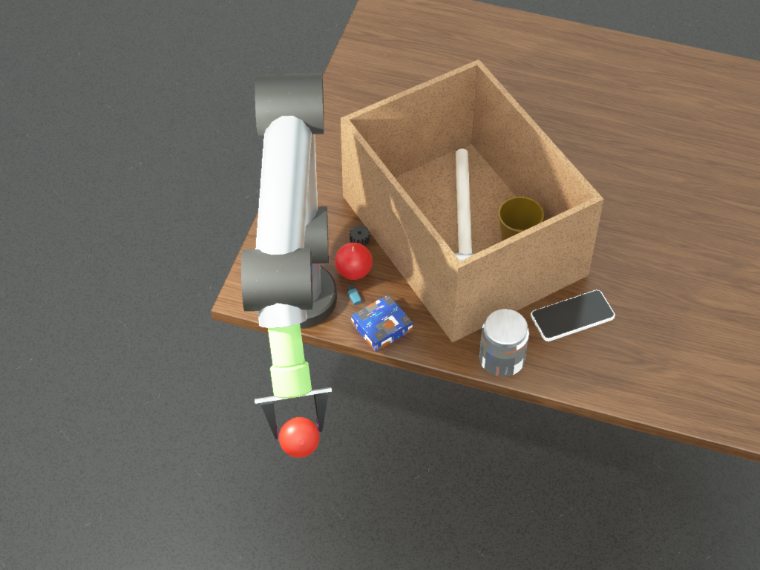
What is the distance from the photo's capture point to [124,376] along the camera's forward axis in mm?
3245

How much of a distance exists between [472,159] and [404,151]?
0.154 meters

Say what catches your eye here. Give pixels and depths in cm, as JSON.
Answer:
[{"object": "box", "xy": [381, 323], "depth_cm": 252.0}, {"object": "gear", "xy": [359, 235], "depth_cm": 265.1}]

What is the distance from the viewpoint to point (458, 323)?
2.489 m

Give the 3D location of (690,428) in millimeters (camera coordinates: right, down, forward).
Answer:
(536, 248, 2422)

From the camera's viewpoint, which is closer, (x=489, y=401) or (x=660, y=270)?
(x=660, y=270)

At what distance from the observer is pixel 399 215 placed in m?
2.497

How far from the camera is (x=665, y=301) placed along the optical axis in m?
2.584

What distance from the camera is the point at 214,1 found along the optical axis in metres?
4.007

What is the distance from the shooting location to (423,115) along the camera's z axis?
2665mm

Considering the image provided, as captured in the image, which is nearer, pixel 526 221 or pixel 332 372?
pixel 526 221

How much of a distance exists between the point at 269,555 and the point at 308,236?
891mm

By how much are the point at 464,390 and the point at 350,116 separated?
0.895 meters

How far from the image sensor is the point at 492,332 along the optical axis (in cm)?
241.5

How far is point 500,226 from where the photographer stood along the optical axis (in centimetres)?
261.4

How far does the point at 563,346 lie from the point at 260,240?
621mm

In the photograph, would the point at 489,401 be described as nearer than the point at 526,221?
No

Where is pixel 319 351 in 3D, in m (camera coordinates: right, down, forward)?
(-0.142, 0.156, 3.288)
